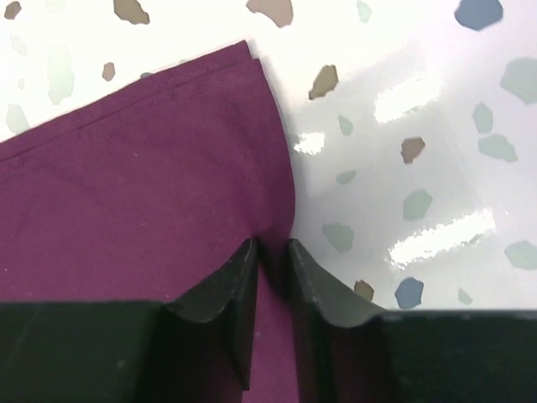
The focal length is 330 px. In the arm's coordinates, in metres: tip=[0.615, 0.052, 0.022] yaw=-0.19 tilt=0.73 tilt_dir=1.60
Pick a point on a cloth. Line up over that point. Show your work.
Cloth: at (131, 195)
Spot straight below the gripper: (272, 246)
Error right in the image: about -0.066 m
Error up in the image: about 0.022 m
Image right, in the arm's axes = (cos(yaw), sin(yaw)) = (cos(-0.19), sin(-0.19)) = (0.982, -0.189)
Image up, in the arm's axes = (-sin(yaw), cos(yaw)) = (0.189, 0.982)
Move = error right * image right + error up * image up = -0.066 * (0.982, -0.189) + 0.022 * (0.189, 0.982) = (-0.061, 0.034) m
New position = tip + move = (0.615, 0.052) + (-0.061, 0.034) = (0.554, 0.086) m
Length of the move = sqrt((-0.061)^2 + 0.034^2) = 0.070 m
Lined up before the move (within 0.02 m)? 0.070 >= 0.02, so no
